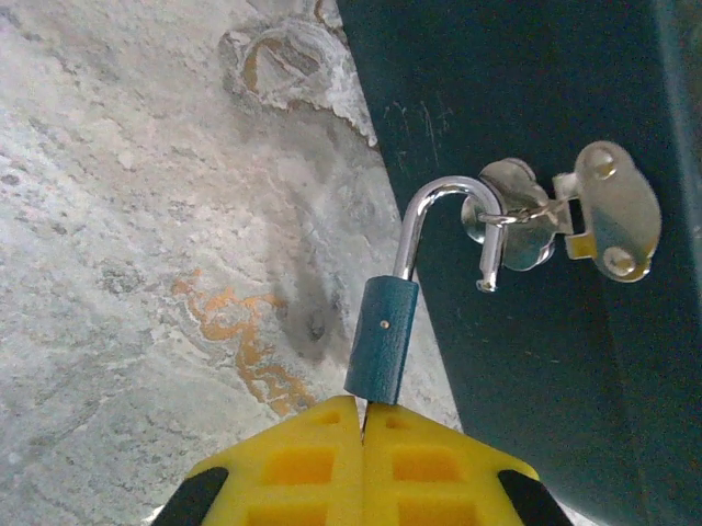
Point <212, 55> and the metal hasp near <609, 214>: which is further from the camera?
Point <212, 55> is the farther one.

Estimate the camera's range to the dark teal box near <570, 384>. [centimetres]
I'd say 9.1 centimetres.

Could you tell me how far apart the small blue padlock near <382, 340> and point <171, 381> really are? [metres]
Straight line: 0.050 metres.

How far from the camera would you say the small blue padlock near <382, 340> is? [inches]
About 3.4 inches from the camera.

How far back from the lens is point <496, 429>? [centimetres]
Point <496, 429> sits about 12.2 centimetres away.

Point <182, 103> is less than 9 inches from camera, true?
Yep.

